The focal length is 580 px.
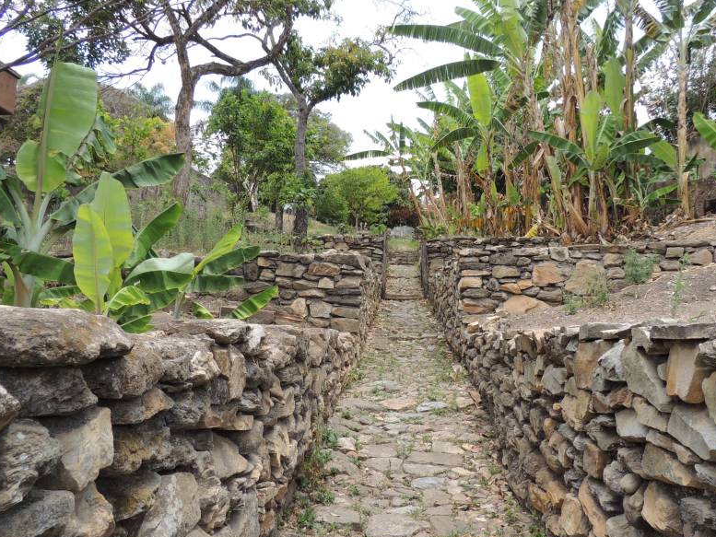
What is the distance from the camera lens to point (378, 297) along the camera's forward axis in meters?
14.3

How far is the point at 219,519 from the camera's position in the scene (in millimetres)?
2535

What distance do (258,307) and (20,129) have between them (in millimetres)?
16114

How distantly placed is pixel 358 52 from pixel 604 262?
374 inches

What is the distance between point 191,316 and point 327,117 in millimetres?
29334

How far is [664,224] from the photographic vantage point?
395 inches

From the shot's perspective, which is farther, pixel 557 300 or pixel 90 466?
pixel 557 300

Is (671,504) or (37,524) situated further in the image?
(671,504)

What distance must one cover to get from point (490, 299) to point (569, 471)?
5580mm

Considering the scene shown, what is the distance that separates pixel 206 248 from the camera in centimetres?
1075

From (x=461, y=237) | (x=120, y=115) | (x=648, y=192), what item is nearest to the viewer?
(x=648, y=192)

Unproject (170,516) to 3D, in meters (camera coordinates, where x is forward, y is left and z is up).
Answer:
(2.06, 0.63, -0.84)

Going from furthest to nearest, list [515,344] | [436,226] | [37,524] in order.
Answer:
1. [436,226]
2. [515,344]
3. [37,524]

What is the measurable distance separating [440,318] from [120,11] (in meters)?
7.97

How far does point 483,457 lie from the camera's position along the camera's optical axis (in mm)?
5370

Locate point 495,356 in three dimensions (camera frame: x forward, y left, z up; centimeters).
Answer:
(597, -142, -90)

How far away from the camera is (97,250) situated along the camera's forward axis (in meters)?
3.06

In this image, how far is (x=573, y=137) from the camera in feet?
30.7

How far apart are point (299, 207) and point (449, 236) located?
410cm

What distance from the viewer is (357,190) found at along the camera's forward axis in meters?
26.2

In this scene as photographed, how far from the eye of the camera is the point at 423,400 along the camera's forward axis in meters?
7.05

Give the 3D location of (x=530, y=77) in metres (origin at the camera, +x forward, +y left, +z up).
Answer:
(9.79, -2.97, 3.29)

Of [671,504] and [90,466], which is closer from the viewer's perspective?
[90,466]
